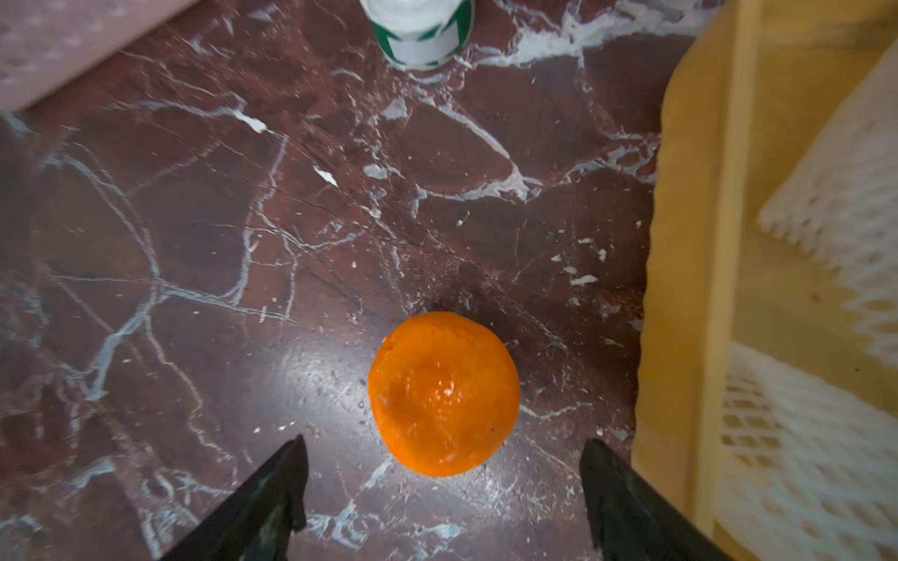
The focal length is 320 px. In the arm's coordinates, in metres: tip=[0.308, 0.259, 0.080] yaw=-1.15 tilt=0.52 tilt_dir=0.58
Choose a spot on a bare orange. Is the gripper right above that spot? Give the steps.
Bare orange: pixel (443, 393)
Spot straight below the gripper: (449, 422)
Offset right in the image ≈ -0.003 m
Offset up in the image ≈ 0.009 m
Image right, in the arm's axes = (cos(yaw), sin(yaw)) = (cos(-1.15), sin(-1.15)) = (0.408, -0.913)
Image up, in the arm's axes = (-sin(yaw), cos(yaw)) = (0.913, 0.408)
Move = offset right · image right + offset up · image up = -0.003 · (0.408, -0.913) + 0.009 · (0.913, 0.408) = (0.007, 0.006) m
New position = tip + move = (0.308, 0.259) + (0.007, 0.006) = (0.315, 0.265) m
Length of the move = √(0.007² + 0.006²) = 0.009 m
Lined up (within 0.02 m)? 0.009 < 0.02, so yes
